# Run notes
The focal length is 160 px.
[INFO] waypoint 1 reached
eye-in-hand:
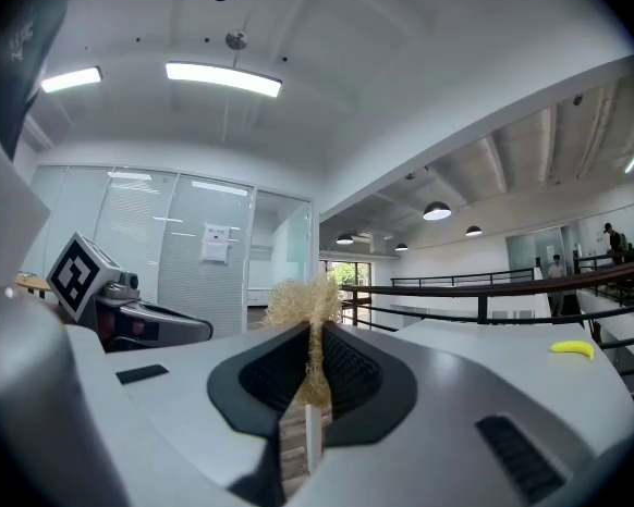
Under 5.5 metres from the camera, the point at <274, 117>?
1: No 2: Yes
2
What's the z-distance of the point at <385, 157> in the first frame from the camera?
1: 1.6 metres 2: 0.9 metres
1
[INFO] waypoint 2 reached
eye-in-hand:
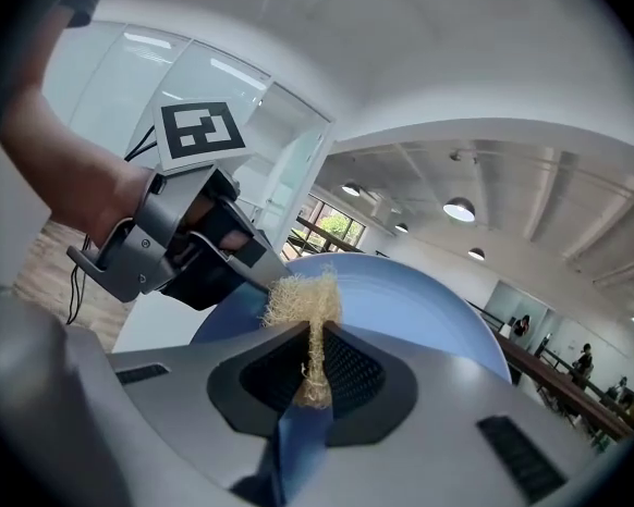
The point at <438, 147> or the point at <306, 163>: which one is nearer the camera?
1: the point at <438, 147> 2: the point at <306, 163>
2
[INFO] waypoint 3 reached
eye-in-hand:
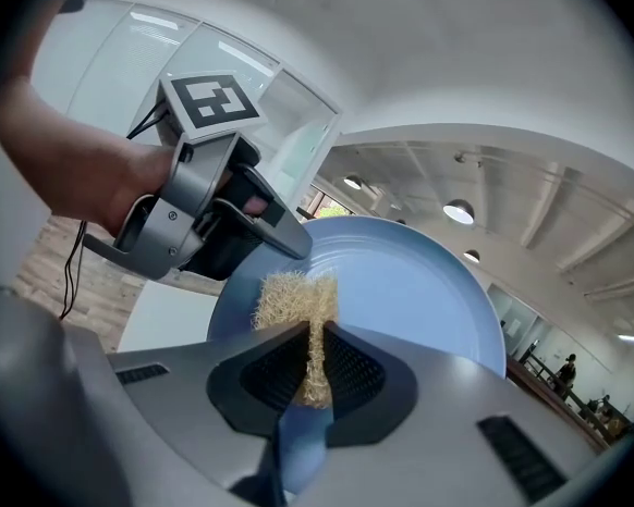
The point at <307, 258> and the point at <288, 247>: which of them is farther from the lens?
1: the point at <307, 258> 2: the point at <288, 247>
1
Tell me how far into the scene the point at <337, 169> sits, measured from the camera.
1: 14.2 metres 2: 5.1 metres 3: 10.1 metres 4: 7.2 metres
2
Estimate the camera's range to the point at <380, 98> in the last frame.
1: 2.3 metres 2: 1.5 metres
2
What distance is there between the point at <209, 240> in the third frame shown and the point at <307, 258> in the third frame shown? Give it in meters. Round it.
0.1 metres
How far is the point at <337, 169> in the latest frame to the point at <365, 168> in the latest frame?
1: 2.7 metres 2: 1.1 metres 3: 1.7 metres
2
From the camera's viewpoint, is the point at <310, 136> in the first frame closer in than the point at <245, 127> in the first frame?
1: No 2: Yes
1
